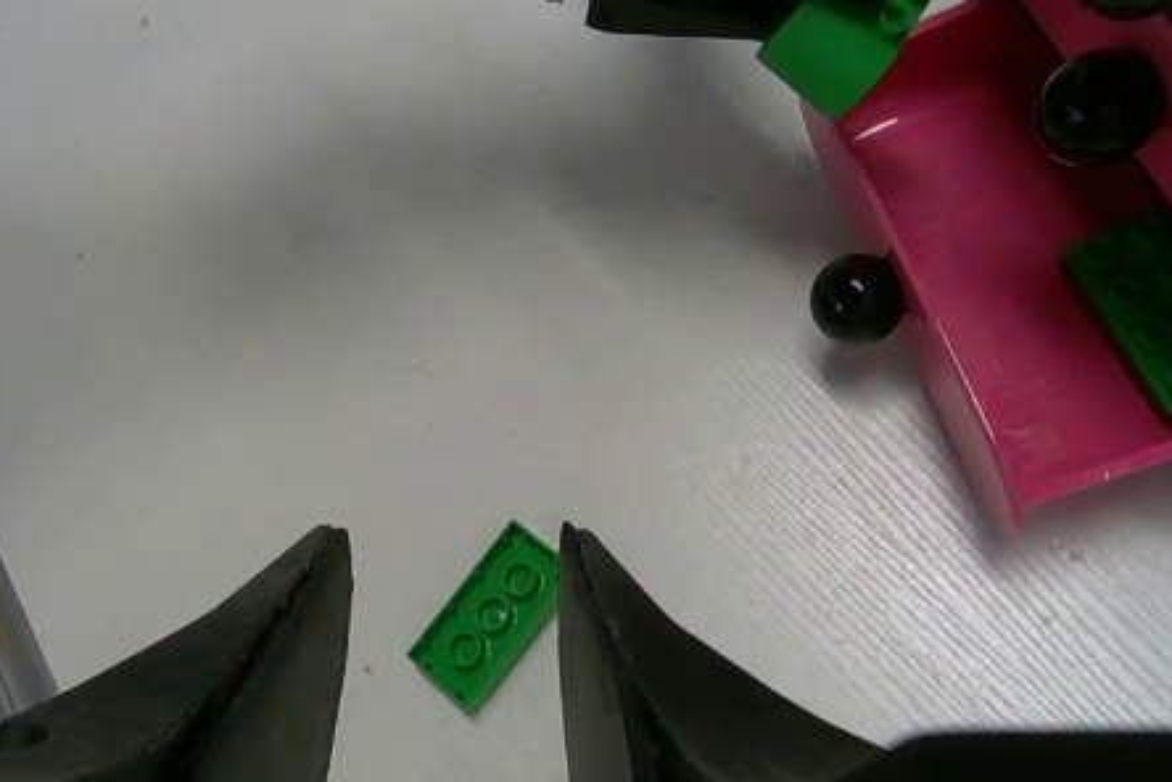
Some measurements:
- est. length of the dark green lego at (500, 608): 63 mm.
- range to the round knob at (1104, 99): 267 mm.
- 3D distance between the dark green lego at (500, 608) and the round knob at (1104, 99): 244 mm.
